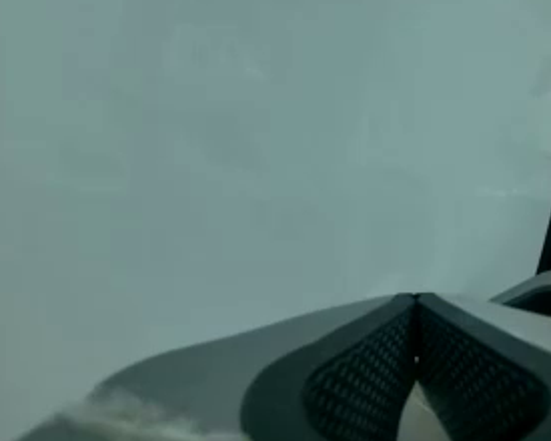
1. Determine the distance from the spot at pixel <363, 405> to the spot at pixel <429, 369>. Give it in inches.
About 1.1 in
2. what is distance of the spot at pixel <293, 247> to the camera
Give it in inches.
About 6.7 in
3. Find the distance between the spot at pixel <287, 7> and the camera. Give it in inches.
About 4.7 in
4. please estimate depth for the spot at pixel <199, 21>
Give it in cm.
About 11.4 cm
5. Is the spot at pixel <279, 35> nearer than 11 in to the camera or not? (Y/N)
Y
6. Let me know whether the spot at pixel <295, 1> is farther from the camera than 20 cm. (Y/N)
N
